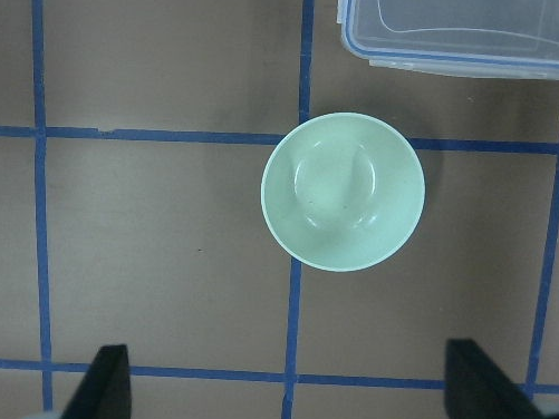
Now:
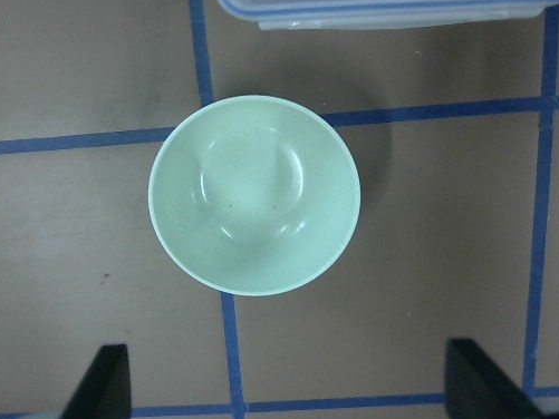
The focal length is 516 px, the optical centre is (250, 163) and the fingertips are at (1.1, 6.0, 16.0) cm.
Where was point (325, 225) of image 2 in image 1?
[390, 222]
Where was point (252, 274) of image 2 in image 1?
[329, 254]
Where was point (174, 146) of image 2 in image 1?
[284, 147]
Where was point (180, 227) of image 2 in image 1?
[275, 213]
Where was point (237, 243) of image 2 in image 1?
[318, 229]
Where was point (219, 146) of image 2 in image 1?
[312, 152]
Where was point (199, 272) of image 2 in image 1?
[290, 246]
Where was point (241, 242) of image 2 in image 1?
[321, 228]
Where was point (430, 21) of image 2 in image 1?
[489, 74]
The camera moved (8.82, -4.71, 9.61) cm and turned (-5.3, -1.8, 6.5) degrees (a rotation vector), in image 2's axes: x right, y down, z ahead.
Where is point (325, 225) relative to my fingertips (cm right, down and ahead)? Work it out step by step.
In image 1: (390, 222)
Lens distortion: small
Corrected for the turn = (390, 222) rotated by (5.3, 1.8, -6.5) degrees = (410, 157)
Shift in x = 410 - 325 = 85 px
Pixels from centre = 410 - 250 = 160 px
Depth = (focal length * move right - pixels from centre * move ahead) / shift = (516 * 8.82 - 160 * 9.61) / 85 = (4551.12 - 1537.6) / 85 = 3013.52 / 85 = 35.5 cm
Right of the camera = (x - centre x) * depth / focal length = (325 - 250) * 35.5 / 516 = 5.2 cm
Down from the camera = (y - centre y) * depth / focal length = (225 - 163) * 35.5 / 516 = 4.3 cm
Offset = (right, down, depth) - fingertips = (5.2, 4.3, 35.5) - (1.1, 6.0, 16.0) = (4.1, -1.7, 19.5) cm
Between the fingers? no
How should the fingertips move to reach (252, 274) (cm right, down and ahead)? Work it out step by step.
In image 1: (329, 254)
Lens distortion: small
Corrected for the turn = (329, 254) rotated by (5.3, 1.8, -6.5) degrees = (352, 196)
Shift in x = 352 - 252 = 100 px
Pixels from centre = 352 - 250 = 102 px
Depth = (focal length * move right - pixels from centre * move ahead) / shift = (516 * 8.82 - 102 * 9.61) / 100 = (4551.12 - 980.22) / 100 = 3570.9 / 100 = 35.7 cm
Right of the camera = (x - centre x) * depth / focal length = (252 - 250) * 35.7 / 516 = 0.1 cm
Down from the camera = (y - centre y) * depth / focal length = (274 - 163) * 35.7 / 516 = 7.7 cm
Offset = (right, down, depth) - fingertips = (0.1, 7.7, 35.7) - (1.1, 6.0, 16.0) = (-1.0, 1.7, 19.7) cm
Between the fingers? no
